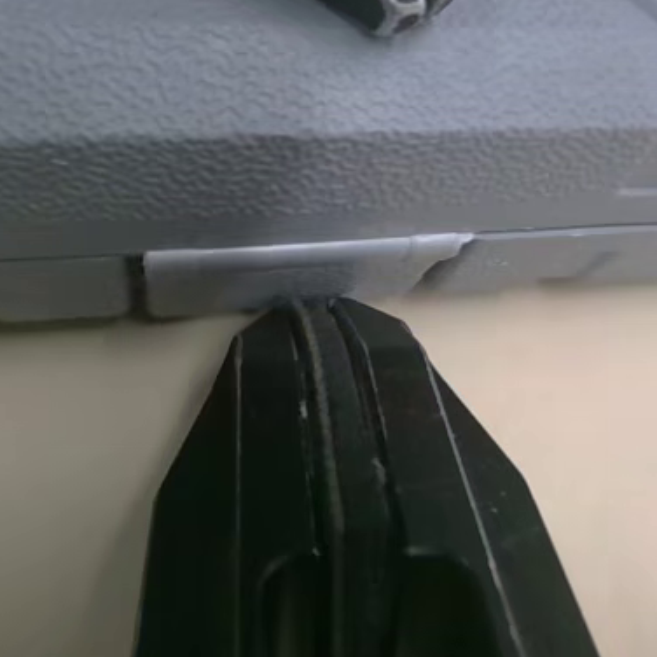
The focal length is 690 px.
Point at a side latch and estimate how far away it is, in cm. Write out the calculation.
Pixel: (299, 271)
Endpoints: (141, 286), (431, 268)
Size in the image = √((431 − 141)² + (286 − 268)²) = 291 px
Real size ≈ 3.7 cm
Distance from the camera = focal length × real size ÷ size in the image = 690 × 3.7 ÷ 291 = 8.8 cm
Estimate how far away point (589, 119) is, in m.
0.071
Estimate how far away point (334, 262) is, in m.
0.084
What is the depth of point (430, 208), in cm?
7.9
